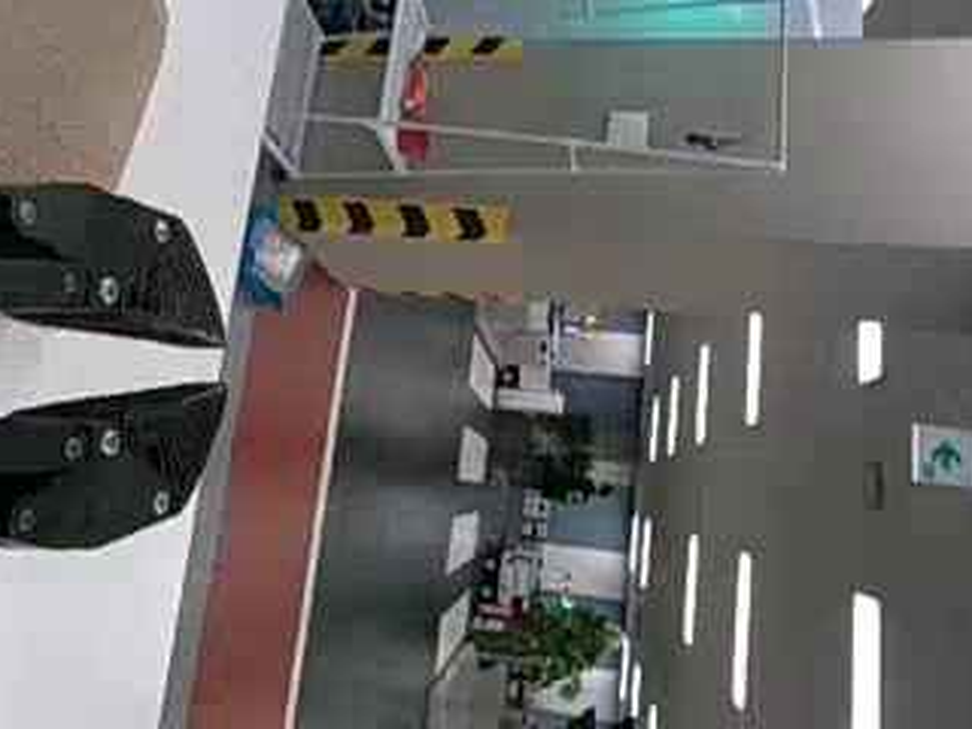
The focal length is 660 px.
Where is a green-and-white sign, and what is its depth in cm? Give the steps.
Location: (946, 448)
Edges: (947, 429), (947, 484)
Size in the image = 484 - 429 = 55 px
Actual size ≈ 21.3 cm
Distance from the camera = focal length · actual size / size in the image = 660 · 21.3 / 55 = 255.6 cm
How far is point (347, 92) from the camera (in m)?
2.301
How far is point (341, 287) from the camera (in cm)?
309.3
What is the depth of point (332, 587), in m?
3.330
